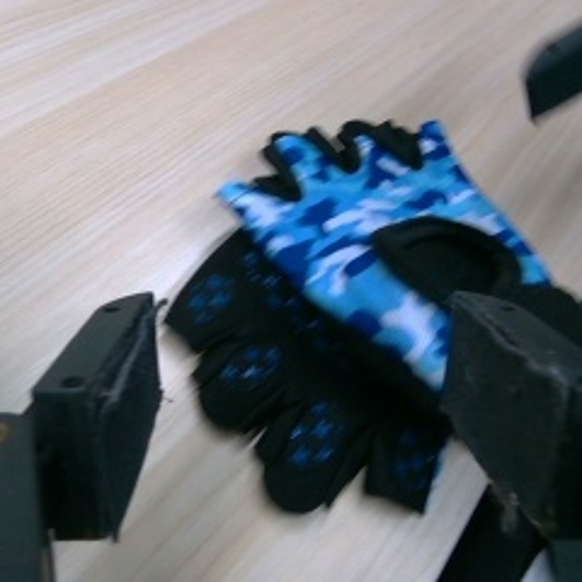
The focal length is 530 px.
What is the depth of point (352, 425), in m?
0.146
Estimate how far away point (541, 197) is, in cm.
22.6
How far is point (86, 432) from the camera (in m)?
0.067
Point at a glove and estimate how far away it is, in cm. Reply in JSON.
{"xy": [289, 386], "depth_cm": 14.9}
